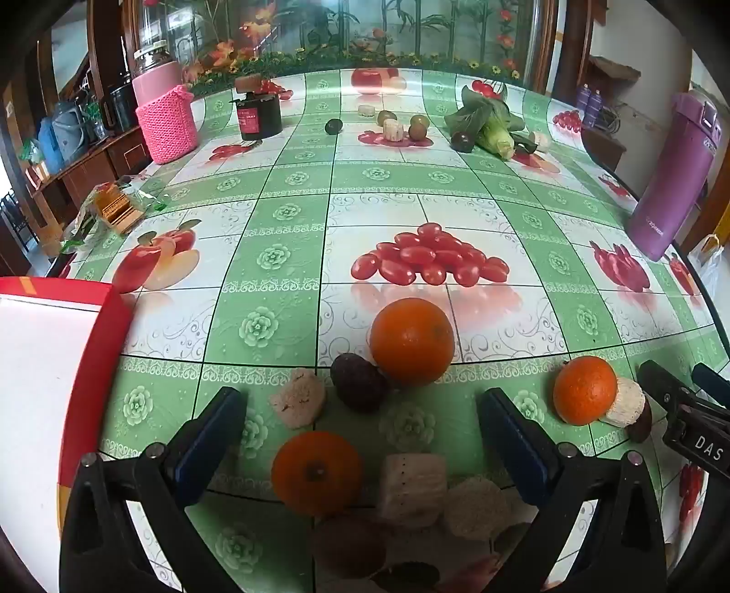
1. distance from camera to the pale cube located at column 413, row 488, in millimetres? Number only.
69
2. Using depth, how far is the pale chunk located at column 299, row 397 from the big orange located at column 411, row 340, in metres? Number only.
0.046
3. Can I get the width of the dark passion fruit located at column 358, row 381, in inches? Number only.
1.0
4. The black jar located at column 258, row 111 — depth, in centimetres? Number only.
26.1
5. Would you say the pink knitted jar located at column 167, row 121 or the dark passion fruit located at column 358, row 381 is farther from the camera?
pink knitted jar
